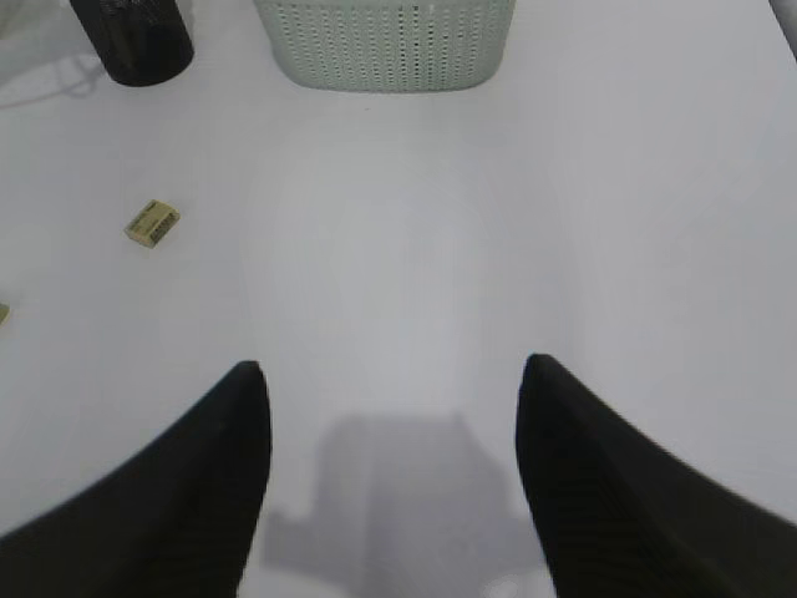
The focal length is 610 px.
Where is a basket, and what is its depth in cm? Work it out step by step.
Position in the image: (339, 44)
Edge pixels: (273, 46), (503, 46)
Size in the image = 503 - 273 = 230 px
Actual size ≈ 17.8 cm
Distance = focal length × actual size / size in the image = 610 × 17.8 / 230 = 47.2 cm
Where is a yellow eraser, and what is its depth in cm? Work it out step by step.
Position in the image: (158, 217)
Edge pixels: (136, 241), (169, 205)
Size in the image = √((169 - 136)² + (241 - 205)²) = 49 px
Actual size ≈ 3.3 cm
Distance = focal length × actual size / size in the image = 610 × 3.3 / 49 = 41.1 cm
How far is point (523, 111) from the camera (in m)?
0.471
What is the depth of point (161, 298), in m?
0.397
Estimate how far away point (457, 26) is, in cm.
43.5
